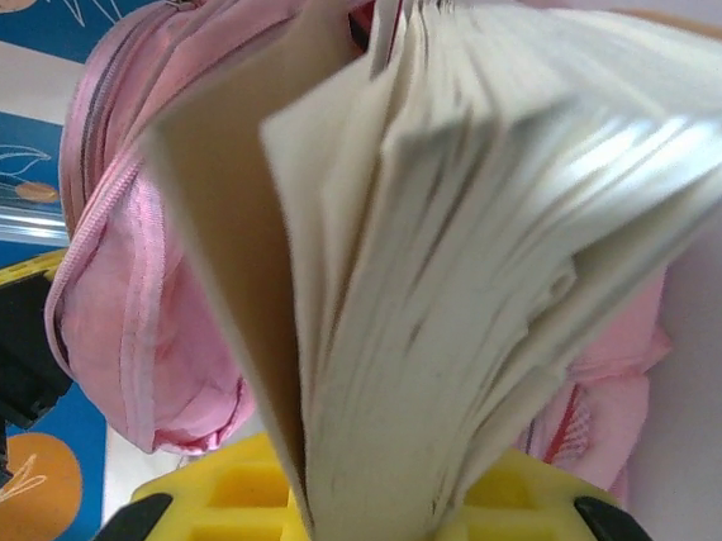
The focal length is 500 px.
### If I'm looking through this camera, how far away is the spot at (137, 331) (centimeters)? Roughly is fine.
Around 21 cm.

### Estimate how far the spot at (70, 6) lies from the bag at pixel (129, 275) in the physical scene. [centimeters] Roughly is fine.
Around 46 cm.

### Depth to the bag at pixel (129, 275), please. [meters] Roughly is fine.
Around 0.20 m.

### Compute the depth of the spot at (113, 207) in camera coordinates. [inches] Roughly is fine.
Around 8 in.

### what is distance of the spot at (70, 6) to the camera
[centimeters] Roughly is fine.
Around 51 cm.

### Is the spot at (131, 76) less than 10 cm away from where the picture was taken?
No.

